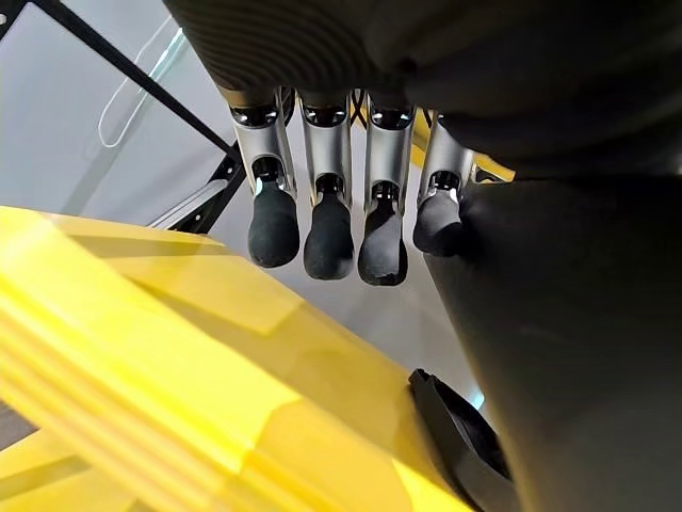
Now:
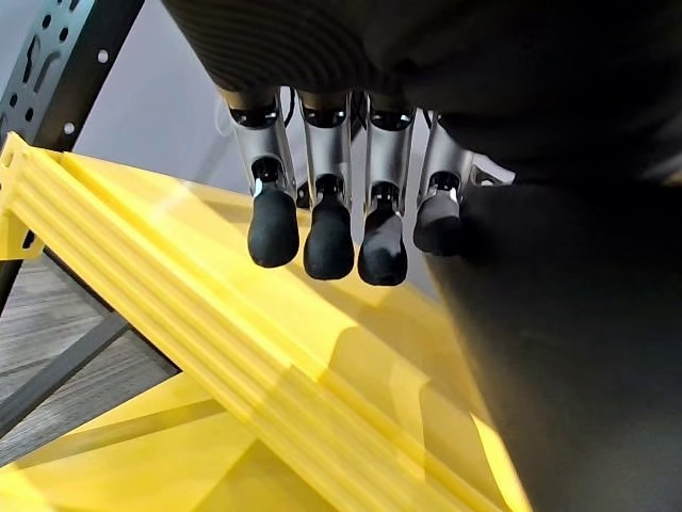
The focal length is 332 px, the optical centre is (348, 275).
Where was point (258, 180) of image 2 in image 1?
on the gripper
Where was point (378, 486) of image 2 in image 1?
out of view
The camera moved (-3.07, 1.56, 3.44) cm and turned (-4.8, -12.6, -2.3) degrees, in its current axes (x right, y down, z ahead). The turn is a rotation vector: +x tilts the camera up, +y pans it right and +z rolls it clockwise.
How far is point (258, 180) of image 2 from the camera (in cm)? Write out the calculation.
Match in image 1: it moves with the camera, so can't triangulate
Depth ≈ 11.4 cm
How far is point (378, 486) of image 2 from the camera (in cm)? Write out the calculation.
Match in image 1: out of view, so can't triangulate
Depth ≈ 13.4 cm
